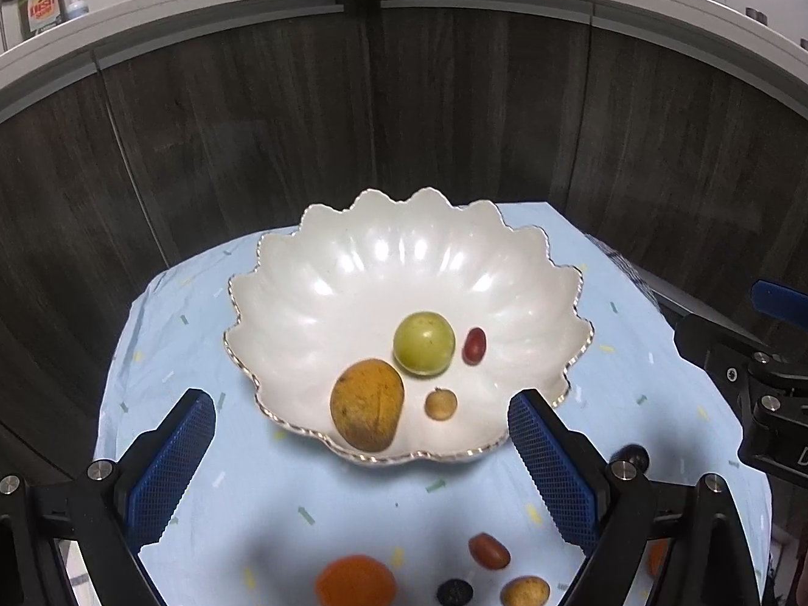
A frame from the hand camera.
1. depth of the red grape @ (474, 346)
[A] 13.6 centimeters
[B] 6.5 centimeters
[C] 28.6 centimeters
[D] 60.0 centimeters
C
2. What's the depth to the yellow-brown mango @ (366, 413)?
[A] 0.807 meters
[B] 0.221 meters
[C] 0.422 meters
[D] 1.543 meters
B
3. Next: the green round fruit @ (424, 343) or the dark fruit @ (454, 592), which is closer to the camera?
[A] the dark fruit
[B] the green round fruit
A
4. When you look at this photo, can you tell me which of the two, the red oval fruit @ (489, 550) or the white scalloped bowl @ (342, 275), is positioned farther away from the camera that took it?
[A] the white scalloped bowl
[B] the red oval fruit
A
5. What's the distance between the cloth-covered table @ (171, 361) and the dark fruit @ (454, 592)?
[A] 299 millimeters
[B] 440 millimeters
A
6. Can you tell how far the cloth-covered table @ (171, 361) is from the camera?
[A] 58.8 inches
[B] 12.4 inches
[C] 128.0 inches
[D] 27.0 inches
B
